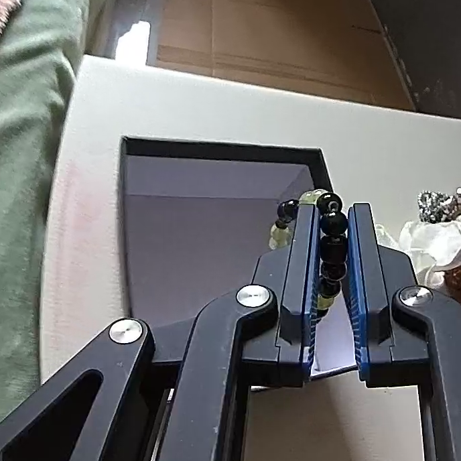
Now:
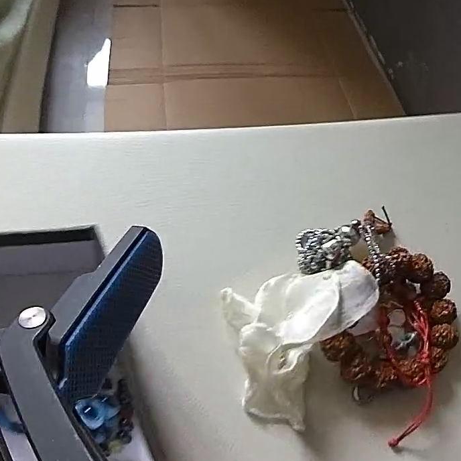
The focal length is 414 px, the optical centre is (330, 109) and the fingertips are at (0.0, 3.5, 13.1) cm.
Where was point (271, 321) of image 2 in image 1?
[421, 248]
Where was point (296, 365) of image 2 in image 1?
[442, 283]
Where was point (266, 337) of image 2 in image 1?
[424, 257]
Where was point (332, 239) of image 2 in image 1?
[447, 199]
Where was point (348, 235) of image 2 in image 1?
out of view
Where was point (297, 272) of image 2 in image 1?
[420, 221]
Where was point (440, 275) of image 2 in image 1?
out of view
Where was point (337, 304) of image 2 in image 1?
out of view
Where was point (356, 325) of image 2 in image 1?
out of view
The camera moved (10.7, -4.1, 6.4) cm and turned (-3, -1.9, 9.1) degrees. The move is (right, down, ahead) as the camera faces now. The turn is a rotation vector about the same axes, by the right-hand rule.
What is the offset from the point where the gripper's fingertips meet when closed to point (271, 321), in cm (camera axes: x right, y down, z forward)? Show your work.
In image 1: (421, 248)
Lens distortion: too large to triangulate
Depth ≈ 20.0 cm
Right of the camera ≈ -3.2 cm
Down from the camera ≈ 11.4 cm
Offset = (right, down, depth) − fingertips = (-3.2, 11.4, 20.0) − (0.0, 3.5, 13.1) = (-3.2, 7.9, 6.9) cm
Between the fingers? no
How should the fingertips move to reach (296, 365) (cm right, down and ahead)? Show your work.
In image 1: (442, 283)
Lens distortion: too large to triangulate
Depth ≈ 17.7 cm
Right of the camera ≈ -1.7 cm
Down from the camera ≈ 12.7 cm
Offset = (right, down, depth) − fingertips = (-1.7, 12.7, 17.7) − (0.0, 3.5, 13.1) = (-1.7, 9.2, 4.6) cm
Between the fingers? no
